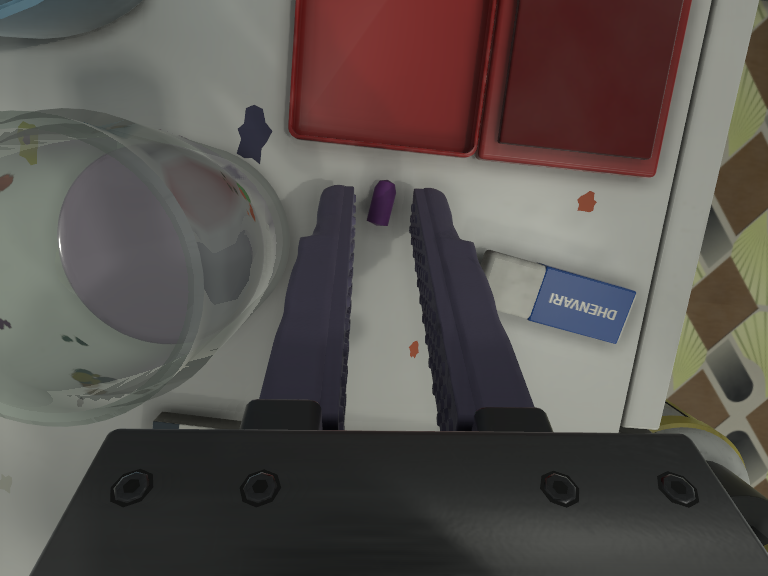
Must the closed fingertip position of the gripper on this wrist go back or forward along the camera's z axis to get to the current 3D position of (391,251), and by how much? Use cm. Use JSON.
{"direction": "forward", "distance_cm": 2.2}

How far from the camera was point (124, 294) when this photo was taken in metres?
0.147

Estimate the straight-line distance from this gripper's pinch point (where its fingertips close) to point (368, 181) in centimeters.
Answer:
2.1

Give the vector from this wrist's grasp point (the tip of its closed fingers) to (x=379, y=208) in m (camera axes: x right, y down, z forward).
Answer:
(-0.001, -0.002, 0.010)

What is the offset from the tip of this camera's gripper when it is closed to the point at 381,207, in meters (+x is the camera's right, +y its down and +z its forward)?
(-0.001, -0.002, 0.010)

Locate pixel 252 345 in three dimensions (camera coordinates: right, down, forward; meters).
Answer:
(-0.055, 0.024, 0.193)

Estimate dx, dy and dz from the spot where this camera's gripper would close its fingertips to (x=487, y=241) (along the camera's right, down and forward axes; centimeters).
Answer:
(4.2, 0.9, 2.2)

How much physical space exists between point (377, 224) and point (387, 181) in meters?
0.017

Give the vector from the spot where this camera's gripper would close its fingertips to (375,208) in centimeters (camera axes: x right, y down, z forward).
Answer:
(-0.3, -0.2, 1.0)

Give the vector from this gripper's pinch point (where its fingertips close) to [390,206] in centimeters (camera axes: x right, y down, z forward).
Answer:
(0.3, -0.3, 1.1)

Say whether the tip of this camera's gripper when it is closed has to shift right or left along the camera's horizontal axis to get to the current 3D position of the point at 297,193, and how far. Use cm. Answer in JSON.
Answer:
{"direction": "left", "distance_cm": 3.3}

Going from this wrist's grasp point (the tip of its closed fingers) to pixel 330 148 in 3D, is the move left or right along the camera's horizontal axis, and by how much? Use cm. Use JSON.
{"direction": "left", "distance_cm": 2.0}

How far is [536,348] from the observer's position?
19.8 cm

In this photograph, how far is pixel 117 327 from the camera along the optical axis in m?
0.149

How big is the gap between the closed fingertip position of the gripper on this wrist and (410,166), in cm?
2.7

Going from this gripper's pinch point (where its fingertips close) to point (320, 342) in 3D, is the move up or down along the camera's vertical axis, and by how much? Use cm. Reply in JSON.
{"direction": "down", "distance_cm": 3.9}

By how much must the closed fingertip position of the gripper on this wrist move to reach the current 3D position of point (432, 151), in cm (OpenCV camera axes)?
(1.8, -2.2, 0.7)

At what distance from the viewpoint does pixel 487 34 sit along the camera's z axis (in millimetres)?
166
